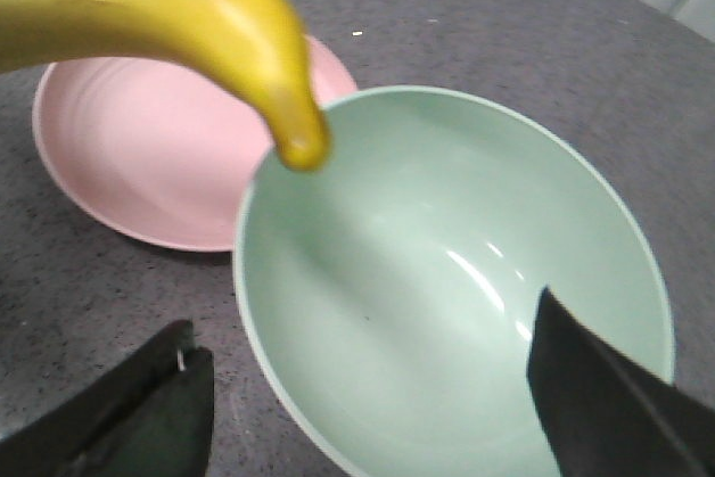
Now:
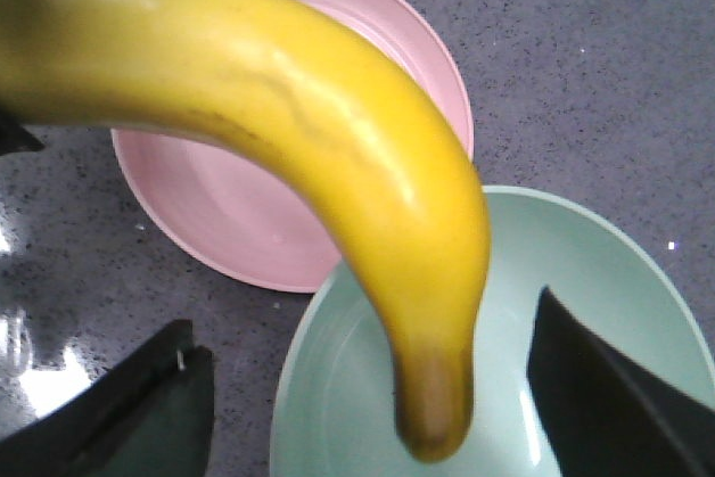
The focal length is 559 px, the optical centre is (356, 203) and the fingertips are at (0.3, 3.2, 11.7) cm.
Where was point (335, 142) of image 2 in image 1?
out of view
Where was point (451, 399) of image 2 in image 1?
[302, 112]
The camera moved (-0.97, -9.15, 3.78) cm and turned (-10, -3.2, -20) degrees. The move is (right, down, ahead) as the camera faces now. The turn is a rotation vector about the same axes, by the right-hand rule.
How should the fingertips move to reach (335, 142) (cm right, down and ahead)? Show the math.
In image 1: out of view, so can't triangulate
Depth by eye ≈ 11.8 cm
Right of the camera = (x - centre x) × depth / focal length = (335 - 356) × 11.8 / 559 = -0.4 cm
Down from the camera = (y - centre y) × depth / focal length = (142 - 203) × 11.8 / 559 = -1.3 cm
From the fingertips = (right, down, depth) - fingertips = (-0.4, -1.3, 11.8) - (0.3, 3.2, 11.7) = (-0.7, -4.5, 0.1) cm
Between the fingers? no
